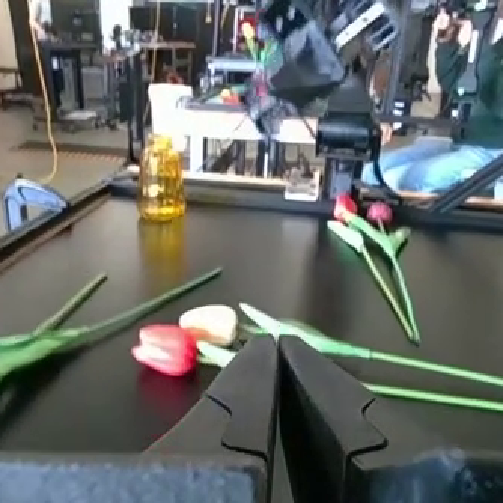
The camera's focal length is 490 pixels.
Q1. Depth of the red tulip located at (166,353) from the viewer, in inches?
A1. Looks like 14.0 in.

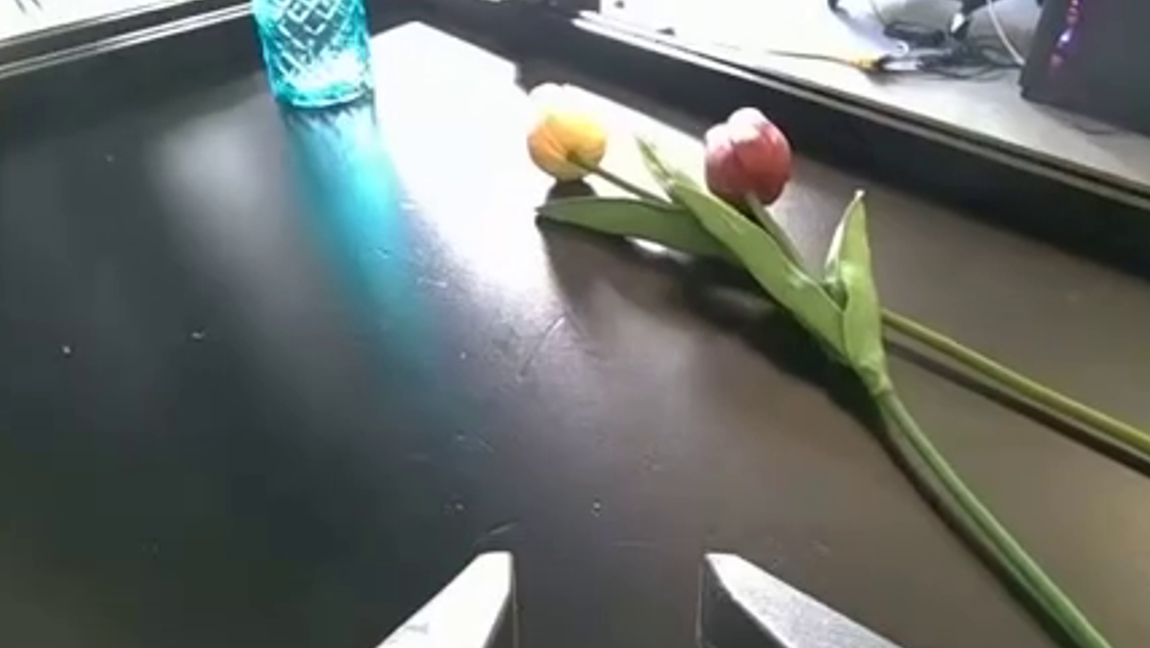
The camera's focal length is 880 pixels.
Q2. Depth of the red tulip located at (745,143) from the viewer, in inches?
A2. Looks like 13.3 in.

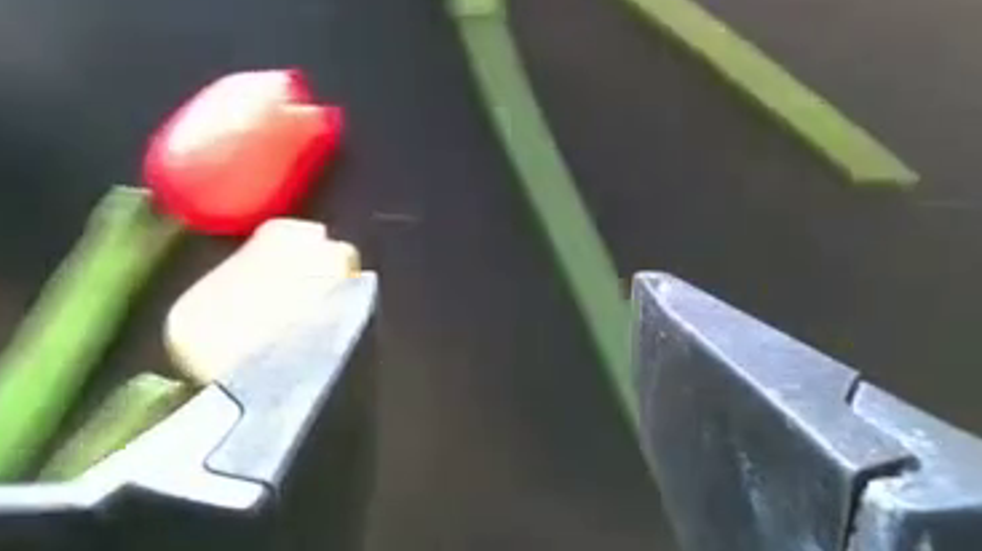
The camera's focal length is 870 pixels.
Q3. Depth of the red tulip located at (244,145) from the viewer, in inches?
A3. Looks like 8.6 in.

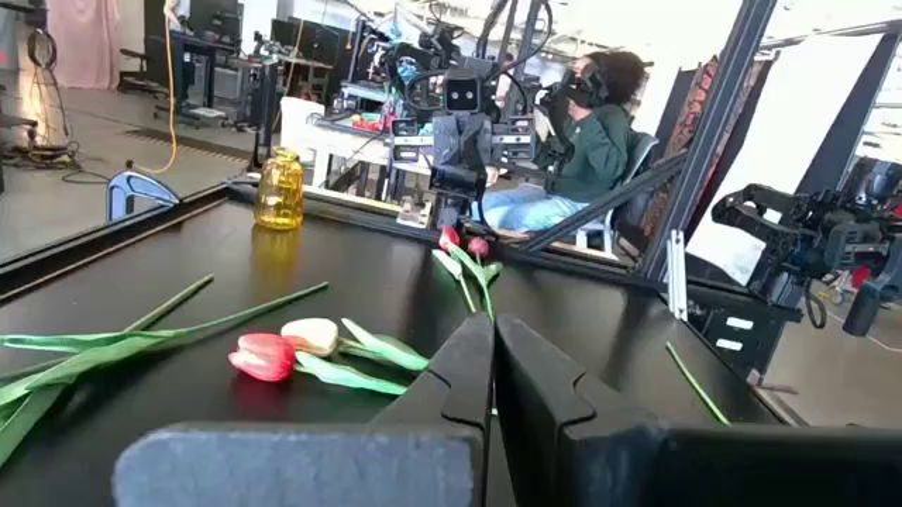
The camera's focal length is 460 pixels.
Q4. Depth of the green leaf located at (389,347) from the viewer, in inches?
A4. Looks like 15.5 in.

